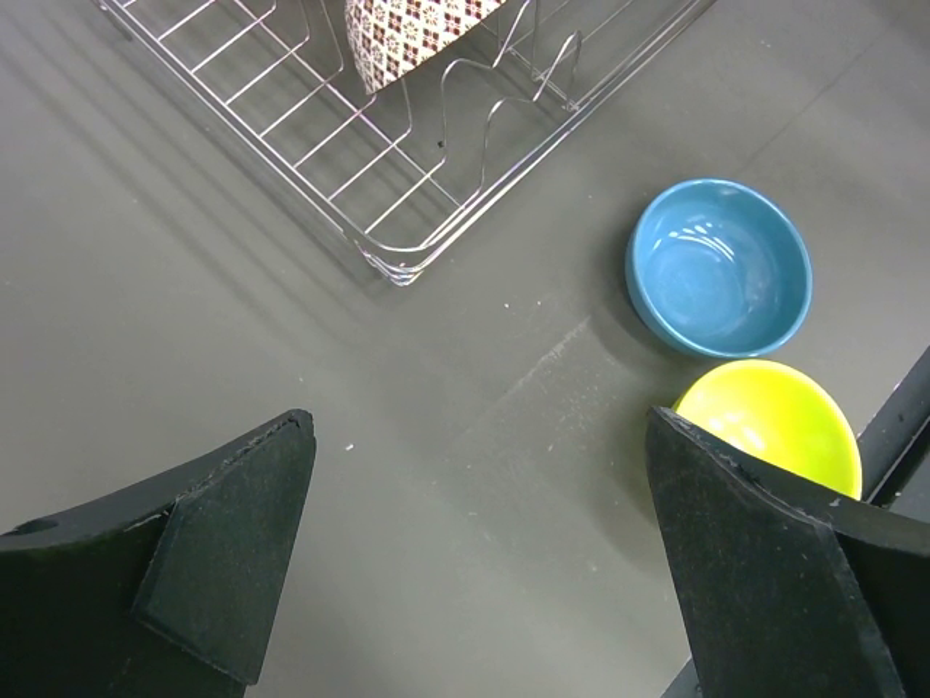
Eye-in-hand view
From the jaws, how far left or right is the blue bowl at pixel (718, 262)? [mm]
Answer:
162 right
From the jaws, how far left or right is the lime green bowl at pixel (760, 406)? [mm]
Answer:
168 right
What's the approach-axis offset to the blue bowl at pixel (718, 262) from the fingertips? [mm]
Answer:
210
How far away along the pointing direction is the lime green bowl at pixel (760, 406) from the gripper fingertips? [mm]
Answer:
109
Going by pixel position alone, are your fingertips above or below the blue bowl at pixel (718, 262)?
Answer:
below
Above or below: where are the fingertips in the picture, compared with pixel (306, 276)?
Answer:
below
